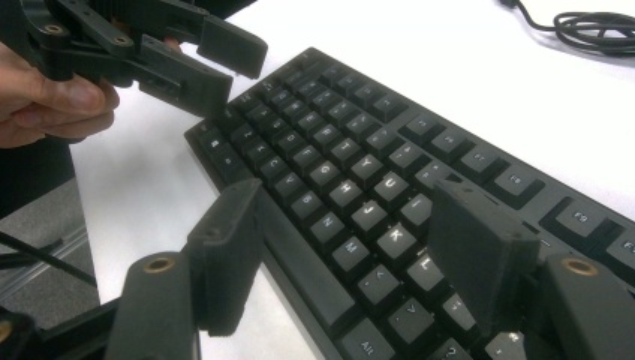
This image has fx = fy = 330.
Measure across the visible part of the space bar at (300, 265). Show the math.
Actual size ≈ 1.7 cm
Opposite edges: (286, 275), (315, 255)
Size in pixels = √((315 − 286)² + (275 − 255)²) = 35 px
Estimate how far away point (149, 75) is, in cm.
14.8
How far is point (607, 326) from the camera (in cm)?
5.0
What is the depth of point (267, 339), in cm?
15.6
